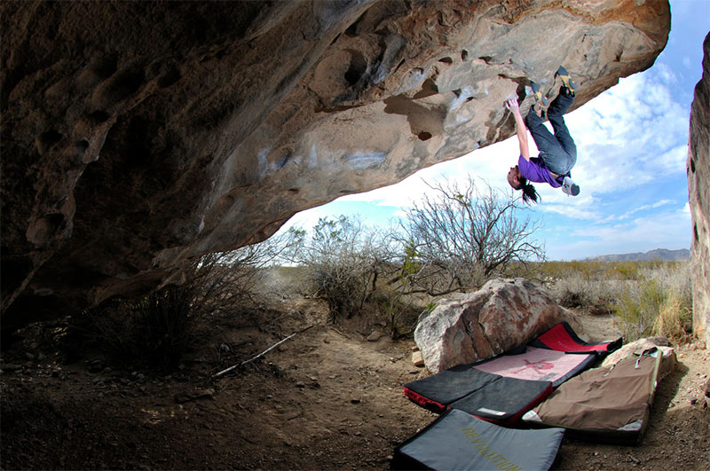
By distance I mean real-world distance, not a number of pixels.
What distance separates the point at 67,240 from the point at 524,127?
11.1 feet

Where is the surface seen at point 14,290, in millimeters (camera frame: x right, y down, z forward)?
(-1599, 258, 2051)

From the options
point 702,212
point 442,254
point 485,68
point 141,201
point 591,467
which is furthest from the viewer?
point 442,254

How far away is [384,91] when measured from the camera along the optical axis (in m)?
3.07

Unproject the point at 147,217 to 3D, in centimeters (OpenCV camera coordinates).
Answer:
(-123, -11, 259)

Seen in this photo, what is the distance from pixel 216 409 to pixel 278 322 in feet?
8.96

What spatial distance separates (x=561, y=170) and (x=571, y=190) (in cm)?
20

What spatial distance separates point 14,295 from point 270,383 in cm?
285

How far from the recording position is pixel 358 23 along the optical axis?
2637 mm

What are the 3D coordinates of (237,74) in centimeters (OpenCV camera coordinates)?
(-56, -77, 207)

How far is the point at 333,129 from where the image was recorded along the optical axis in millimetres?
3668

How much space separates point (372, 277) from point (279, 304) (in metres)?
1.89

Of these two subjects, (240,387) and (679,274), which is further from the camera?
(679,274)

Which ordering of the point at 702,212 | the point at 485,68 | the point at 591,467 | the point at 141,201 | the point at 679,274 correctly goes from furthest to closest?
the point at 679,274
the point at 702,212
the point at 485,68
the point at 591,467
the point at 141,201

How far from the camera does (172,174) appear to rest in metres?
2.26

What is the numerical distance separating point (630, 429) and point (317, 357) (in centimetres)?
356

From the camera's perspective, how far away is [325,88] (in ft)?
9.75

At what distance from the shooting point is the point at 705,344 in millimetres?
4336

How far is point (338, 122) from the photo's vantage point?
3.65 metres

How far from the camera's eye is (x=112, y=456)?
265 cm

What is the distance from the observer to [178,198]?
8.38ft

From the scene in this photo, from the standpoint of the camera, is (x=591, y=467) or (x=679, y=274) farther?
(x=679, y=274)

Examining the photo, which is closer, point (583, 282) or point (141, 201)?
point (141, 201)
